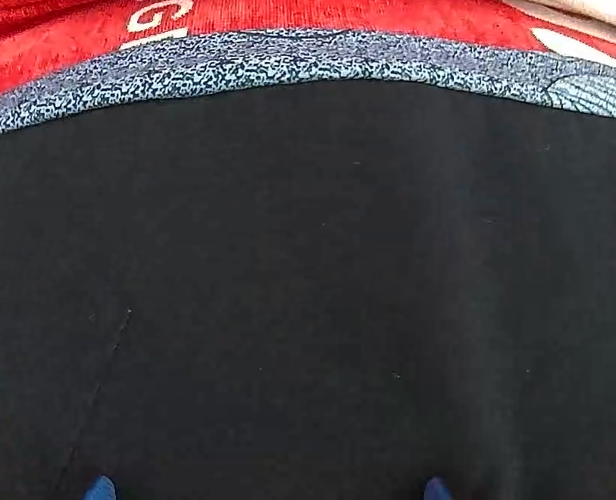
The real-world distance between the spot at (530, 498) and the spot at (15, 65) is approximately 279 mm.
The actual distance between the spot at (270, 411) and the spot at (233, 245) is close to 46 mm.
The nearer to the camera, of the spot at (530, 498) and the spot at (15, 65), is the spot at (530, 498).
